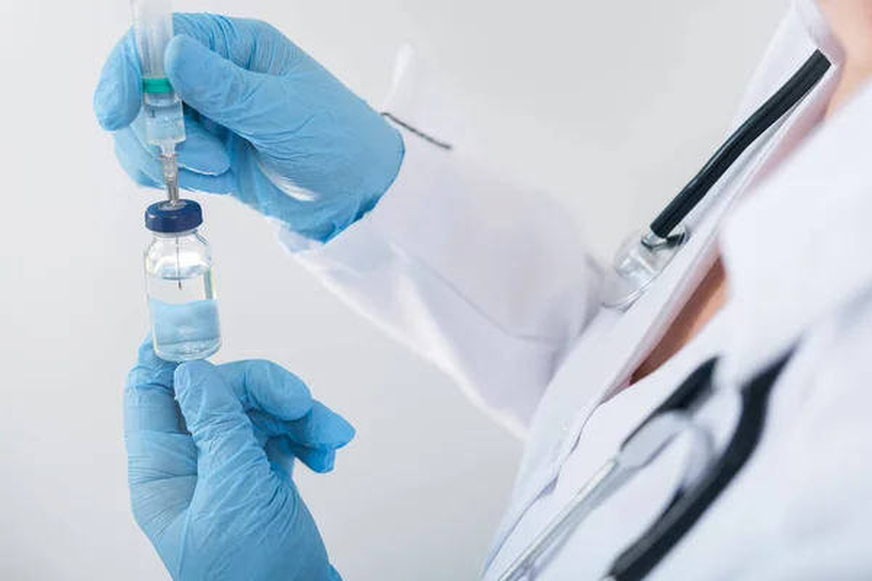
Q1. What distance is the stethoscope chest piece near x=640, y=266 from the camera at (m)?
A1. Looking through the camera, the stethoscope chest piece near x=640, y=266 is about 0.434 m away.

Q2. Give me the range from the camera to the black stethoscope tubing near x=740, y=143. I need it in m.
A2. From the lens, the black stethoscope tubing near x=740, y=143 is about 0.404 m away.

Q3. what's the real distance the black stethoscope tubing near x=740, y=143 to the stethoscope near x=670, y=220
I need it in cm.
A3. The estimated distance from the stethoscope near x=670, y=220 to the black stethoscope tubing near x=740, y=143 is 3.8 cm.

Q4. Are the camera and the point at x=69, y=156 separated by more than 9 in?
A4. Yes.

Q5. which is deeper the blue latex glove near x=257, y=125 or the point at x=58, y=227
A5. Ranking the blue latex glove near x=257, y=125 and the point at x=58, y=227 by depth, the farther comes out as the point at x=58, y=227.

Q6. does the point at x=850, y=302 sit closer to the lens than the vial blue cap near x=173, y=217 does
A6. Yes.

